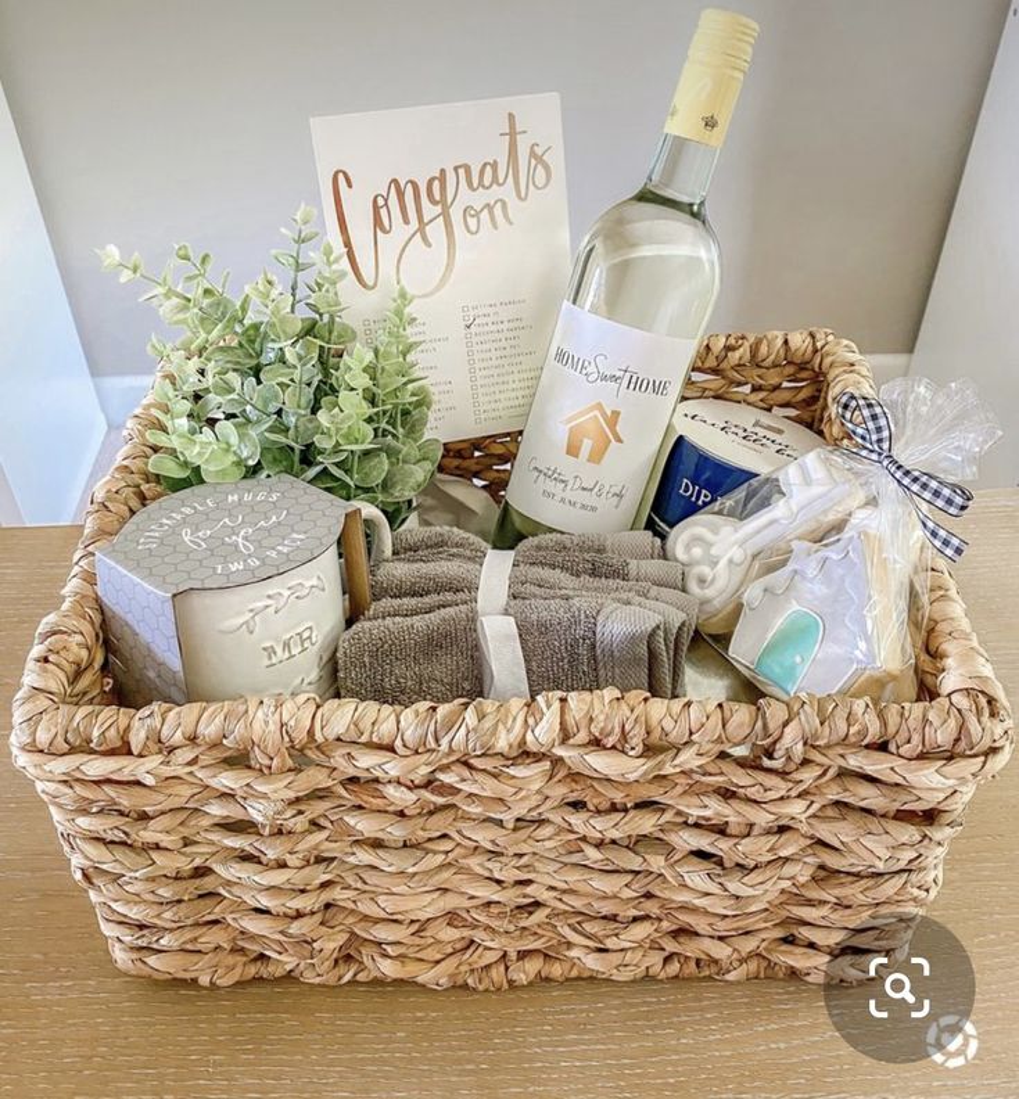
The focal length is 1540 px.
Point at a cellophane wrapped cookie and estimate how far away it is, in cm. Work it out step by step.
Pixel: (839, 545)
Opposite edges: (739, 667), (972, 384)
Span in pixels = √((972 - 739)² + (667 - 384)²) = 367 px
Real span ≈ 17.5 cm
Depth = focal length · real span / span in pixels = 1540 · 17.5 / 367 = 73.4 cm
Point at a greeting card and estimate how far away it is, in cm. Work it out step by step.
Pixel: (456, 241)
Opposite edges: (420, 108), (506, 430)
Span in pixels = √((506 - 420)² + (430 - 108)²) = 333 px
Real span ≈ 18.2 cm
Depth = focal length · real span / span in pixels = 1540 · 18.2 / 333 = 84.2 cm
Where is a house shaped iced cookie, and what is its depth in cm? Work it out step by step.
Pixel: (825, 622)
Opposite edges: (729, 649), (899, 602)
Span in pixels = √((899 - 729)² + (649 - 602)²) = 176 px
Real span ≈ 8.1 cm
Depth = focal length · real span / span in pixels = 1540 · 8.1 / 176 = 70.9 cm
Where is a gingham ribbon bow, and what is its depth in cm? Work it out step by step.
Pixel: (904, 474)
Opposite edges: (842, 394), (965, 548)
Span in pixels = √((965 - 842)² + (548 - 394)²) = 197 px
Real span ≈ 9.4 cm
Depth = focal length · real span / span in pixels = 1540 · 9.4 / 197 = 73.5 cm
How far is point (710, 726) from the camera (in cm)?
60.0
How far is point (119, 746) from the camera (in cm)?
60.6
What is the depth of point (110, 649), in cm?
68.3
